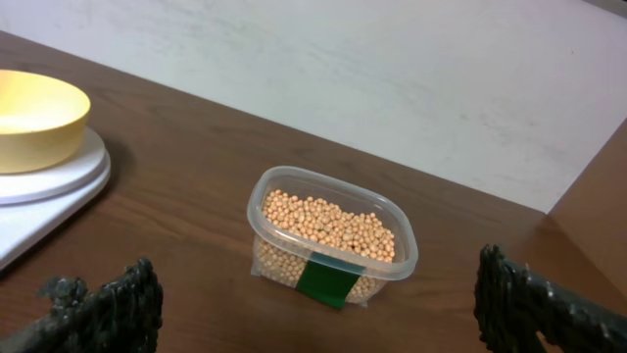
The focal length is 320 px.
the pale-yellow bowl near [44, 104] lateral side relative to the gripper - Left
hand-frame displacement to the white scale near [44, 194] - 8.8 in left; 2.1 in down; 6.2 in forward
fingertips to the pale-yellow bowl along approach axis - 9.4 in
